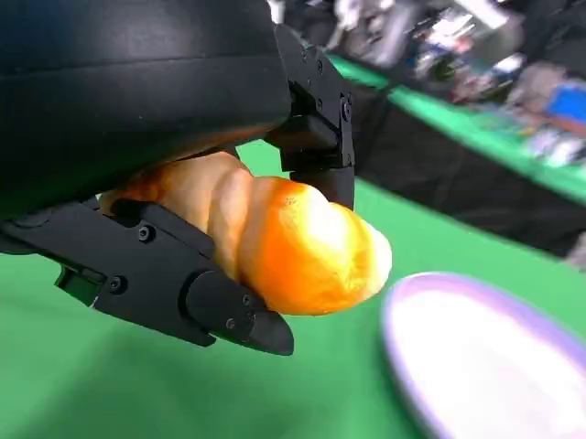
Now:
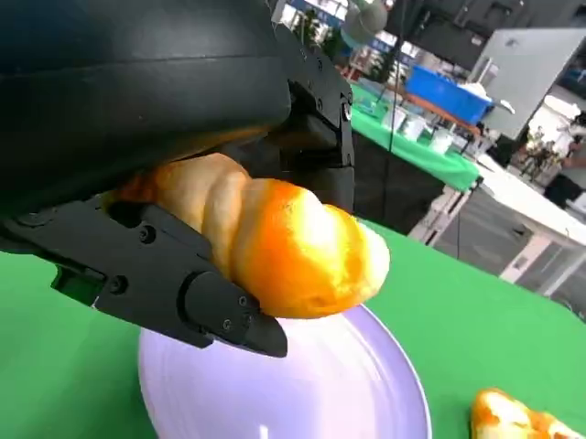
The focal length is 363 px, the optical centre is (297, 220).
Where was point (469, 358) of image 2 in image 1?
out of view
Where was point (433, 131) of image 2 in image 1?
[581, 154]
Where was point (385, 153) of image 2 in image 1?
[522, 180]
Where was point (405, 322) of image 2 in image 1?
out of view
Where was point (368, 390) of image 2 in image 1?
out of view
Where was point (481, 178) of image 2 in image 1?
out of view
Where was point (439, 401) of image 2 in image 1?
out of view
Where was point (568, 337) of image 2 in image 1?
out of view
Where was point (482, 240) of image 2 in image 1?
out of view
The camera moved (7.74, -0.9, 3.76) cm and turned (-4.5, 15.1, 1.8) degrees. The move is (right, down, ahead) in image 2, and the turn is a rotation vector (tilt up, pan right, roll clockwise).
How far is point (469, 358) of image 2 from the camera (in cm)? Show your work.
In image 1: out of view, so can't triangulate
Depth by eye ≈ 36.0 cm
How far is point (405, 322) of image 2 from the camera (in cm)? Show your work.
In image 1: out of view, so can't triangulate
Depth by eye ≈ 36.7 cm
